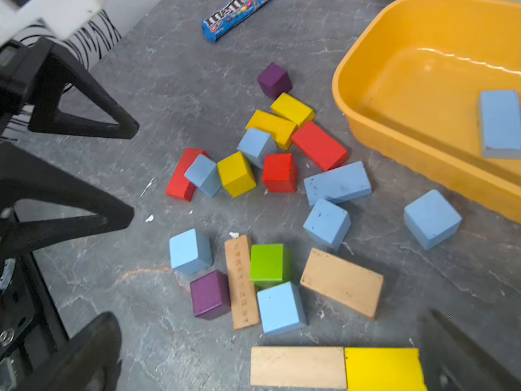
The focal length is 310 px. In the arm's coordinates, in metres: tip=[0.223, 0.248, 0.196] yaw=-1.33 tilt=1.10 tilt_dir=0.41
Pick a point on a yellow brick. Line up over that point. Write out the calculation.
Yellow brick: at (383, 373)
Where the gripper would land: (342, 357)
Gap right in the image ≈ 0.028 m
Gap up in the image ≈ -0.009 m
Image right, in the arm's axes = (cos(yaw), sin(yaw)) = (cos(-1.33), sin(-1.33)) = (0.238, -0.971)
Image up, in the arm's axes = (-sin(yaw), cos(yaw)) = (0.971, 0.238)
Move = gap right × image right + gap up × image up = 0.028 × (0.238, -0.971) + (-0.009) × (0.971, 0.238) = (-0.002, -0.029) m
Target = tip + move = (0.223, 0.248) + (-0.002, -0.029) = (0.221, 0.219) m
Length of the move = √((-0.002)² + (-0.029)²) = 0.029 m
Lined up already (within 0.02 m)? 0.029 ≥ 0.02, so no
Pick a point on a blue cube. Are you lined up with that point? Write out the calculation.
Blue cube: at (279, 307)
Where the gripper would land: (342, 357)
Gap right in the image ≈ -0.044 m
Gap up in the image ≈ 0.031 m
Image right, in the arm's axes = (cos(yaw), sin(yaw)) = (cos(-1.33), sin(-1.33)) = (0.238, -0.971)
Image up, in the arm's axes = (-sin(yaw), cos(yaw)) = (0.971, 0.238)
Move = gap right × image right + gap up × image up = -0.044 × (0.238, -0.971) + 0.031 × (0.971, 0.238) = (0.020, 0.050) m
Target = tip + move = (0.223, 0.248) + (0.020, 0.050) = (0.243, 0.298) m
Length of the move = √(0.020² + 0.050²) = 0.054 m
Lined up (within 0.02 m)? 0.054 ≥ 0.02, so no
